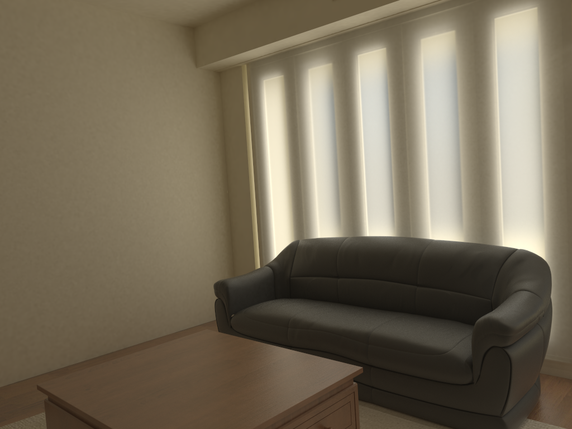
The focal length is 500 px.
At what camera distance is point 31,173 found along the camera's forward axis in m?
3.86

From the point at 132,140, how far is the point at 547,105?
3.34 m

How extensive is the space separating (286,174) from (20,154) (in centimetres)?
223

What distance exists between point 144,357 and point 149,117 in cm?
262

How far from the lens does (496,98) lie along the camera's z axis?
3342mm

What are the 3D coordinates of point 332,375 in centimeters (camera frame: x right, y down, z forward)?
(22, 74, 229)

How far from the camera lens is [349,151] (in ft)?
13.8

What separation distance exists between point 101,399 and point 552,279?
2767mm

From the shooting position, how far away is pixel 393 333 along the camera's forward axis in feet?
9.61

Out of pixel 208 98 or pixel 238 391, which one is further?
pixel 208 98

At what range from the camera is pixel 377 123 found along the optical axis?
398 centimetres

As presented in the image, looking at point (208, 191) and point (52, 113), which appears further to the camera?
point (208, 191)

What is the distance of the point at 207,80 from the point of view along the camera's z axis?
5.14 metres

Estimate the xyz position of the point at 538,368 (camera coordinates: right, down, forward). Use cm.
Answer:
(142, 87, 278)

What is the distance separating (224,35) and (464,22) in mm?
2252

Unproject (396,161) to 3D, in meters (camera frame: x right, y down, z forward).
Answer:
(0.87, -0.42, 3.90)

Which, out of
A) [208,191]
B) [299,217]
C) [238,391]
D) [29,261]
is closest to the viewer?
[238,391]

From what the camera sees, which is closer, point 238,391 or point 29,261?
point 238,391

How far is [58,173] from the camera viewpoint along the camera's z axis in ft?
13.2

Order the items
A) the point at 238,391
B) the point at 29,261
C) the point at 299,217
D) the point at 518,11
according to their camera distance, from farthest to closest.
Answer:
1. the point at 299,217
2. the point at 29,261
3. the point at 518,11
4. the point at 238,391

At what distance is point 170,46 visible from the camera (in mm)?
4807

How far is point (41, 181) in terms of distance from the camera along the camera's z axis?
12.8 feet

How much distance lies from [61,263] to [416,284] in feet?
9.18
